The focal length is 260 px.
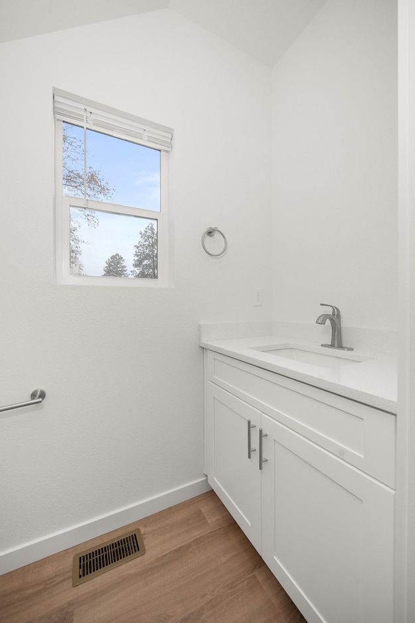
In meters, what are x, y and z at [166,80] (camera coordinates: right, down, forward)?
(-0.23, -1.28, 1.47)

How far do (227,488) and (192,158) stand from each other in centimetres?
183

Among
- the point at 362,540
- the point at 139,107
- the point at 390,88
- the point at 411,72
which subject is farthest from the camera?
the point at 139,107

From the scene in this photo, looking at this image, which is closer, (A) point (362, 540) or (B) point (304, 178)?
(A) point (362, 540)

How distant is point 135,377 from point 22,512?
29.3 inches

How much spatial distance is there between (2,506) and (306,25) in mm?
2980

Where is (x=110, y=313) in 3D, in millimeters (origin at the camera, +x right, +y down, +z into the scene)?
(-493, 13, 1339)

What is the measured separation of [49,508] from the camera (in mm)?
1227

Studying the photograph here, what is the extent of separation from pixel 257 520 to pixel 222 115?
2.16m

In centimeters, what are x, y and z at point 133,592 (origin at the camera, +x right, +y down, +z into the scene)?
(-30, 114, 106)

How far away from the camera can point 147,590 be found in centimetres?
107

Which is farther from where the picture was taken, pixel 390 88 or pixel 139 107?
pixel 139 107

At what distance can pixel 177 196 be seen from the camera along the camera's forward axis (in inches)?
59.2

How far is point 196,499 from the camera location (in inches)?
61.7

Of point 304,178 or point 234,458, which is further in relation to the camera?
point 304,178

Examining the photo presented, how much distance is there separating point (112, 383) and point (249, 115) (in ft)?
6.12

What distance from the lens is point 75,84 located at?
4.08 ft

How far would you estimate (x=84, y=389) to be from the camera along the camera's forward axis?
1298 mm

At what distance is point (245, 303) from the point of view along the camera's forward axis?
1737mm

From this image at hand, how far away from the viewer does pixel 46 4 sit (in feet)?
3.58

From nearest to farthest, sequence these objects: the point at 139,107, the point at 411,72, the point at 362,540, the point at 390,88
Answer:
the point at 411,72, the point at 362,540, the point at 390,88, the point at 139,107

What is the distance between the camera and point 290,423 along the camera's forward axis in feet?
2.99

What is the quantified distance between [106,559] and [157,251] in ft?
5.05
